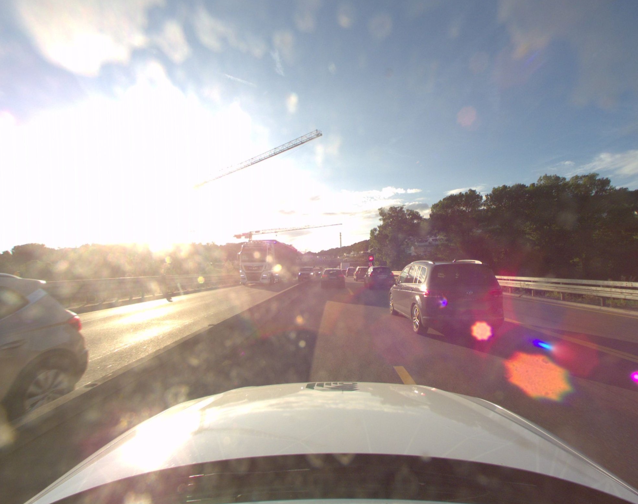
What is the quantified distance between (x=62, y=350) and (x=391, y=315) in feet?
25.4

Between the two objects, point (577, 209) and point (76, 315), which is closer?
point (76, 315)

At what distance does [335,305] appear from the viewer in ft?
39.3

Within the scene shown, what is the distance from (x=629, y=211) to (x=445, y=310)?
3883 inches

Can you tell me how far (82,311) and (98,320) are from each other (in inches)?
8.7

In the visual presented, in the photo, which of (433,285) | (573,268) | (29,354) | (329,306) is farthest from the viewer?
(573,268)

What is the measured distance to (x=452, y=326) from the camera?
571 centimetres

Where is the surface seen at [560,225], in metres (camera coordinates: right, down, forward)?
(57.51, -6.27, 73.66)

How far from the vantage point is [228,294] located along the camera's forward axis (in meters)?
17.5

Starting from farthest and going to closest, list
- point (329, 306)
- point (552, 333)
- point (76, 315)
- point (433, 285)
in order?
point (329, 306), point (552, 333), point (433, 285), point (76, 315)

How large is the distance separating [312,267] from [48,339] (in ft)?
116

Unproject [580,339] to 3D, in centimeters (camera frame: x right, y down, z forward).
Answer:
(525, 173, 610)

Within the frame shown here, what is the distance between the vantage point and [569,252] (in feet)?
243

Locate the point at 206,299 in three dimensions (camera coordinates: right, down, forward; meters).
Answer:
(-5.45, 2.28, 15.31)

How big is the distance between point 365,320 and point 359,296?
729 cm

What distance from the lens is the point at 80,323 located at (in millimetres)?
3534

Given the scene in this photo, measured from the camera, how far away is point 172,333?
7.32 metres

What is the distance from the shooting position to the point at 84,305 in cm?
371

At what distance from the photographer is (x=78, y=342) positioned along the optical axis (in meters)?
3.37

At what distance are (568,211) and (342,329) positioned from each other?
292 ft

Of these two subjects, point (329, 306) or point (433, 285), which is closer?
point (433, 285)

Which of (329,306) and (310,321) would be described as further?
(329,306)

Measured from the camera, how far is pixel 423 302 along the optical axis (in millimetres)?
5964
